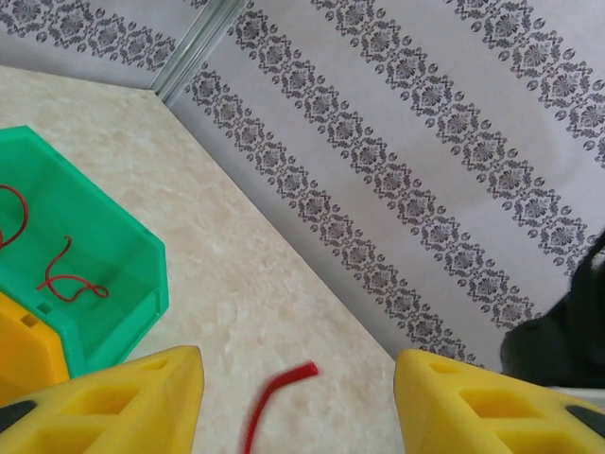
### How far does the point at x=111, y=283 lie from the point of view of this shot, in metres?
Around 0.32 metres.

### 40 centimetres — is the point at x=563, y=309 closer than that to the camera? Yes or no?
Yes.

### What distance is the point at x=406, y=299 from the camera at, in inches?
About 26 inches.

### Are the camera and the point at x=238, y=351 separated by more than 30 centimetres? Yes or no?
Yes.

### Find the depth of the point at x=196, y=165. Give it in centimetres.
Roughly 62 centimetres.

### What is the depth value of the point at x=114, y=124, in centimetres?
The camera is 53 centimetres from the point at x=114, y=124.

